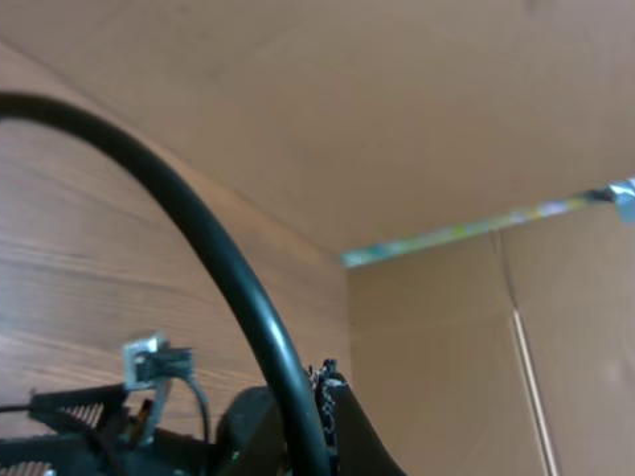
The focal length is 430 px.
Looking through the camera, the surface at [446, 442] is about 96 cm away.
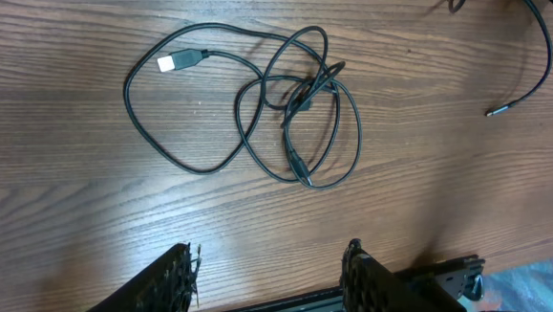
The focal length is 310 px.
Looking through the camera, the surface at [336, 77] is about 36 cm away.
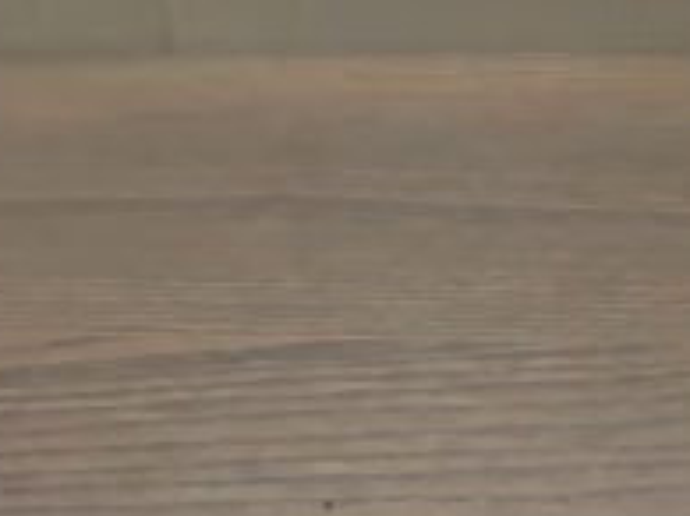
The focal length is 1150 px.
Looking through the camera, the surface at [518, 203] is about 49 cm away.
